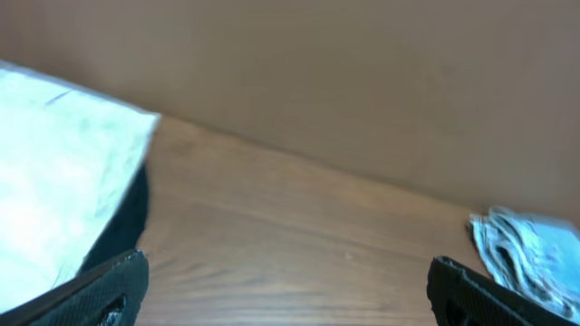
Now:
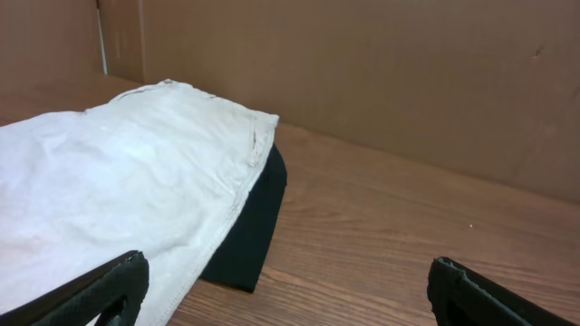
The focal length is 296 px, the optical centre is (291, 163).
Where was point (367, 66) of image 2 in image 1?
[260, 65]
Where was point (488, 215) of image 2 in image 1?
[371, 238]
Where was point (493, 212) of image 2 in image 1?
[378, 231]
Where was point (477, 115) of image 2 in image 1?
[381, 125]
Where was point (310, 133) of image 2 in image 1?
[200, 132]
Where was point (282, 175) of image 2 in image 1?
[140, 216]
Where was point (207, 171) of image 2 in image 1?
[19, 243]
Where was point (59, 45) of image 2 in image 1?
out of view
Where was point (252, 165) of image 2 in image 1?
[94, 215]
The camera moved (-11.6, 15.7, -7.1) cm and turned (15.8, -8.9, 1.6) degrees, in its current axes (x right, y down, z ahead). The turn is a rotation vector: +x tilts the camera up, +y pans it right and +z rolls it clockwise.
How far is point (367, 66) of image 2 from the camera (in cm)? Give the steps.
In image 1: (260, 65)
Lens distortion: small
With the camera's turn undone = (260, 65) rotated by (-15.8, 8.9, -1.6) degrees = (305, 151)
Parallax in y = 151 - 66 = 85 px
Pixels from centre = 151 - 163 = -12 px
Depth = (focal length * move down - pixels from centre * move ahead) / parallax = (296 * 15.7 - (-12) * (-7.1)) / 85 = (4647.2 - 85.2) / 85 = 4562 / 85 = 53.7 cm
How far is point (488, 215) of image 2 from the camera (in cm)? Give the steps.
In image 1: (371, 238)
Lens distortion: small
With the camera's turn undone = (371, 238) rotated by (-15.8, 8.9, -1.6) degrees = (441, 339)
Parallax in y = 339 - 215 = 124 px
Pixels from centre = 339 - 163 = 176 px
Depth = (focal length * move down - pixels from centre * move ahead) / parallax = (296 * 15.7 - 176 * (-7.1)) / 124 = (4647.2 - (-1249.6)) / 124 = 5896.8 / 124 = 47.6 cm
